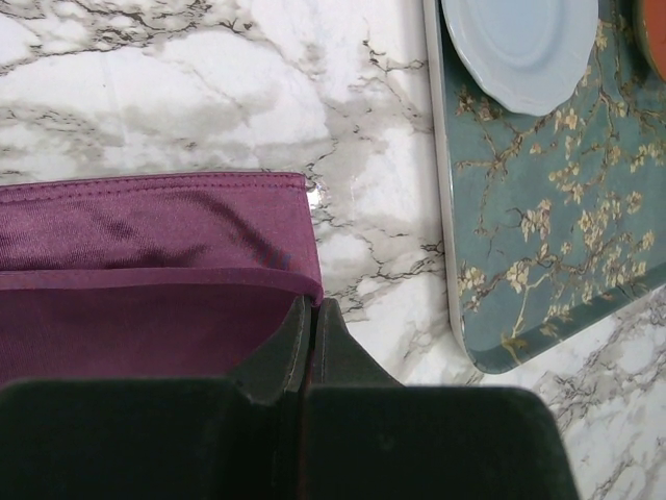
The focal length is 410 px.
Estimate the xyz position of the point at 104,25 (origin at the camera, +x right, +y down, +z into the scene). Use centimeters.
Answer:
(-8.9, -8.8, 15.5)

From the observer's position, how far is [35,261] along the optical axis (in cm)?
15.0

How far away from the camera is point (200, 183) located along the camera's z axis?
178mm

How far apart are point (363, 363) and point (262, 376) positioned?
0.021 m

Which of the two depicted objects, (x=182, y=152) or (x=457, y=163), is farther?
(x=457, y=163)

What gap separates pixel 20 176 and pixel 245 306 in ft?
0.318

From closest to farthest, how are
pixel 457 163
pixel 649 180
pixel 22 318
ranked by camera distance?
1. pixel 22 318
2. pixel 457 163
3. pixel 649 180

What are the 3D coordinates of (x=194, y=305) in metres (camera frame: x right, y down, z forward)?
(-0.061, 0.022, 0.174)

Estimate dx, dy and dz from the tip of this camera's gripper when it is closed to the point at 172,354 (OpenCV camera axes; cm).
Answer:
(-6.4, 2.4, 2.4)

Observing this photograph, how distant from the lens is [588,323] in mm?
332

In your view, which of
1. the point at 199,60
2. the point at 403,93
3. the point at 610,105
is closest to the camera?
the point at 199,60

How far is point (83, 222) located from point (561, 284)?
0.332m

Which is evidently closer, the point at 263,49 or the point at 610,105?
the point at 263,49

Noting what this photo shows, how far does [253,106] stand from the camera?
0.189 metres

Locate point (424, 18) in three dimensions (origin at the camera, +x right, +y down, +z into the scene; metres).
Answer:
(0.052, -0.138, 0.236)

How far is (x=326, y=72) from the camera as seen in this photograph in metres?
0.207

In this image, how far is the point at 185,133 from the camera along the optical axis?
0.573 feet

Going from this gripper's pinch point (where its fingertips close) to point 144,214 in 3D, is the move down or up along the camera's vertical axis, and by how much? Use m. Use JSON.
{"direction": "up", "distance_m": 0.036}

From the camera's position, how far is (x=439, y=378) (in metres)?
0.273

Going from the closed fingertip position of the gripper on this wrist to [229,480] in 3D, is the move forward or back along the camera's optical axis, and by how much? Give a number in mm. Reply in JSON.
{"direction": "back", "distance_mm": 106}

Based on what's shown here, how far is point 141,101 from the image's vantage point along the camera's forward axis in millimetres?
164

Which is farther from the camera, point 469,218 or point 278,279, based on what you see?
point 469,218

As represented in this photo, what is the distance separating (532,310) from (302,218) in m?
0.210

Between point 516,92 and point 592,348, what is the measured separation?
26.4 centimetres

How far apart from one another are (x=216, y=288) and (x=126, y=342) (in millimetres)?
42

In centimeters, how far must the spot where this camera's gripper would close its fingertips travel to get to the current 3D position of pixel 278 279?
3.4

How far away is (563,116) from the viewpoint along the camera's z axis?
306mm
